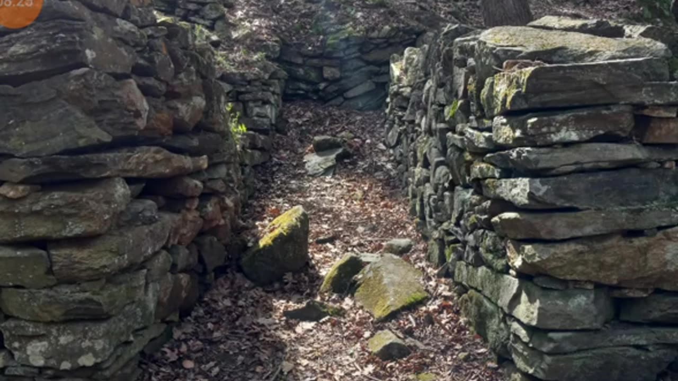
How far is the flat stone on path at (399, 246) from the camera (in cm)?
735.9
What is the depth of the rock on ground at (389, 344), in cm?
534.0
